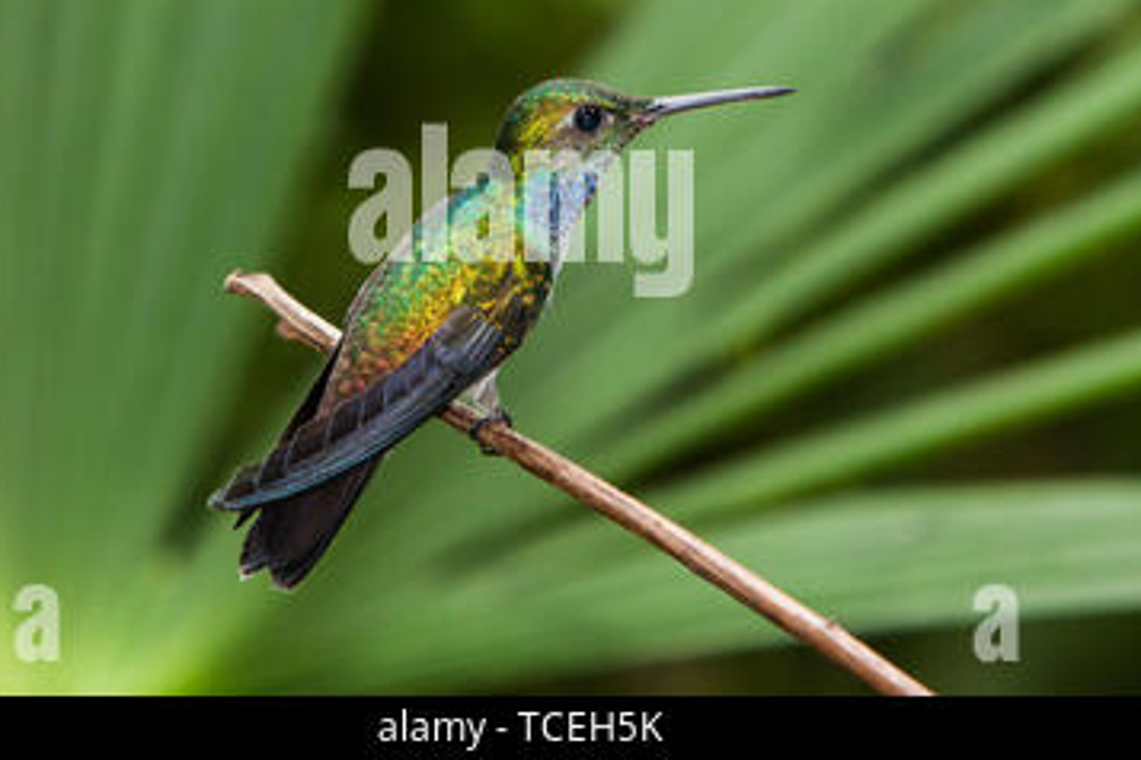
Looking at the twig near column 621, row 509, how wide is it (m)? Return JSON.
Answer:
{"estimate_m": 0.003}
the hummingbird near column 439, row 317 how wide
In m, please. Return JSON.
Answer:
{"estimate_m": 0.025}
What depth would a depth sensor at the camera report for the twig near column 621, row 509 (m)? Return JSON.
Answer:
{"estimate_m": 0.279}
